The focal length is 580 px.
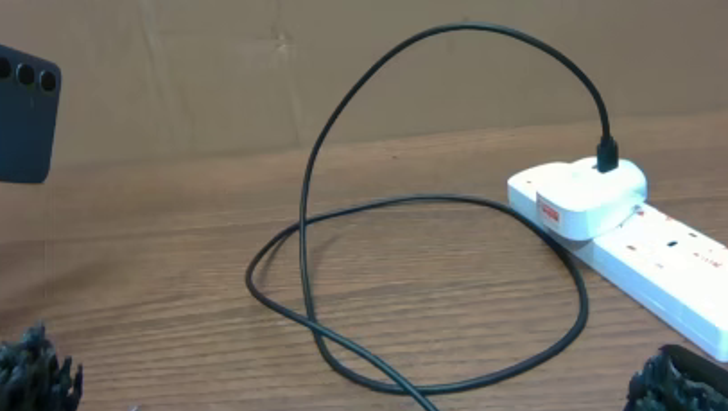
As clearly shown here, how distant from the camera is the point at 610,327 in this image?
0.346 meters

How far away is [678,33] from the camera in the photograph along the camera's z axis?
0.542 metres

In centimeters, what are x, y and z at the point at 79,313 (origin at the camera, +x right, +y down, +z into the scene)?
(-21.5, 8.1, 44.6)

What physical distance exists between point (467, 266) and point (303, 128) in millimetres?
295

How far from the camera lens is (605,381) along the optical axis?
315 millimetres

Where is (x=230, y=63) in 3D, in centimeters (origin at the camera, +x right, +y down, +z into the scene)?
(-14.4, -15.3, 61.9)

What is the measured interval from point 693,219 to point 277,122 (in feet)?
1.367

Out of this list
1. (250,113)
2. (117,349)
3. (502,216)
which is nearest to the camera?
(117,349)

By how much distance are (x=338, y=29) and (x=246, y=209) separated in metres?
0.204

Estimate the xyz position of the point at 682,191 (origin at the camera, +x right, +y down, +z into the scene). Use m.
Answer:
(0.250, -0.012, 0.455)

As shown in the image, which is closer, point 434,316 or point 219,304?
point 434,316

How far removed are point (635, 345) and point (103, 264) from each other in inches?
16.31

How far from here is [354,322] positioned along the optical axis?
0.388 meters

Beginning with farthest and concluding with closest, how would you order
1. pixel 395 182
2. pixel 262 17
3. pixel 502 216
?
pixel 262 17 > pixel 395 182 > pixel 502 216

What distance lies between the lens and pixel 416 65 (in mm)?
592

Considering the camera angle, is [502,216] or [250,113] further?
[250,113]

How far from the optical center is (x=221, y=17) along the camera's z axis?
0.594m

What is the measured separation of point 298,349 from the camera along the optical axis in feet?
1.231

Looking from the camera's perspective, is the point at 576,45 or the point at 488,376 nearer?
the point at 488,376

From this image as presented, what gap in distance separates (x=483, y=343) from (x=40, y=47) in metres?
0.581

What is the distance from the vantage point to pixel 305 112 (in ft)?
2.082

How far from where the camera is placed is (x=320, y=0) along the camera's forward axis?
573 millimetres

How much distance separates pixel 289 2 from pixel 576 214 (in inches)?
14.29
